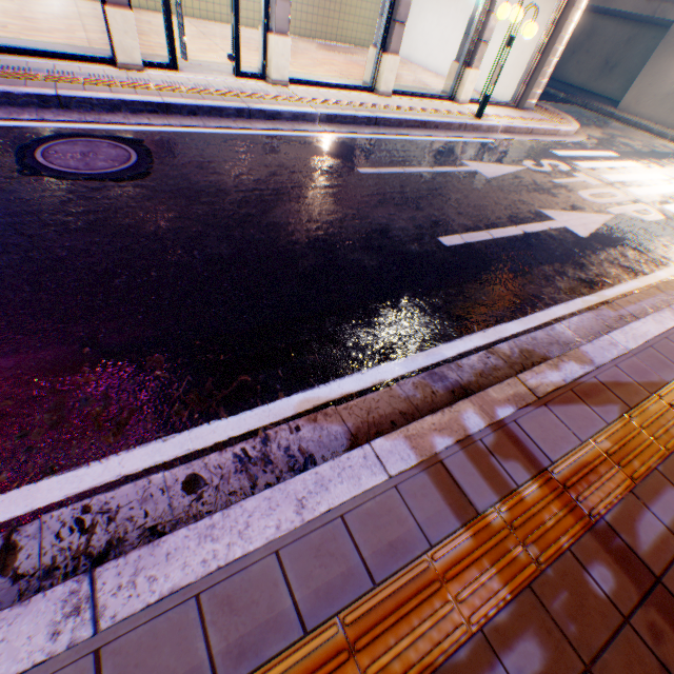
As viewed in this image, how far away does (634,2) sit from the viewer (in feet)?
50.5

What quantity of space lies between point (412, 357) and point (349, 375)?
0.61 metres

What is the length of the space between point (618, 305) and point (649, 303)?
0.55 meters

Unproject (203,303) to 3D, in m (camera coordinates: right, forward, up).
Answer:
(-1.11, 2.80, 0.28)

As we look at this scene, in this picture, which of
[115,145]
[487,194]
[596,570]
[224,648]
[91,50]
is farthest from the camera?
[91,50]

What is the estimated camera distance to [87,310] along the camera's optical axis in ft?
8.32

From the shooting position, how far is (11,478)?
5.63ft

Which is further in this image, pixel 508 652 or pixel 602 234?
pixel 602 234

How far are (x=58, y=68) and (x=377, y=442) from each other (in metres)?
7.74

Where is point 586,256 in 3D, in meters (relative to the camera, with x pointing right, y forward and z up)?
(3.59, 4.85, 1.16)

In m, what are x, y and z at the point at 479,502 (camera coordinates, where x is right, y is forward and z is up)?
(0.79, 1.87, -0.92)

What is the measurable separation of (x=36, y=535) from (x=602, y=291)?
222 inches

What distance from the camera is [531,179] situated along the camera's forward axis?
272 inches

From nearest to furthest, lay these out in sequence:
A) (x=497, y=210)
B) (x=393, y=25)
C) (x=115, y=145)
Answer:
(x=115, y=145) → (x=497, y=210) → (x=393, y=25)

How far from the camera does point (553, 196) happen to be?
6.44m

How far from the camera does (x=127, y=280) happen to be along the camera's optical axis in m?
2.82

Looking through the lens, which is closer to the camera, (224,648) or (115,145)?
(224,648)

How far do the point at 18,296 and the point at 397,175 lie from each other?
5.22 m

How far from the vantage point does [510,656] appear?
1.44 metres

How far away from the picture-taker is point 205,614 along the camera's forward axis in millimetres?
1348

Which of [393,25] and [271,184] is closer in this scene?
[271,184]

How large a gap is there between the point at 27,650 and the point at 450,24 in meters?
17.8

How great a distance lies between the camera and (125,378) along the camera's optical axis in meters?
2.21
